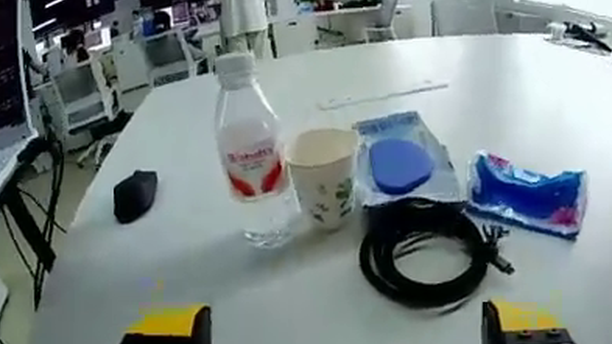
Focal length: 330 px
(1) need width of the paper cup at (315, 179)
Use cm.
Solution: 5.5 centimetres.
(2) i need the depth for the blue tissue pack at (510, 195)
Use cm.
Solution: 32.2 centimetres.
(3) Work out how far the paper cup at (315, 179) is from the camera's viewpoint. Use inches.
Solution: 11.1 inches.
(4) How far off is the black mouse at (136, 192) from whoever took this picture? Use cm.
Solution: 35.9 centimetres.
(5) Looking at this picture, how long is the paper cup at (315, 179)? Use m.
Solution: 0.098 metres.
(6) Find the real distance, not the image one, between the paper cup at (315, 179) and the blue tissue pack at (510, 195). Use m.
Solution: 0.208 metres.
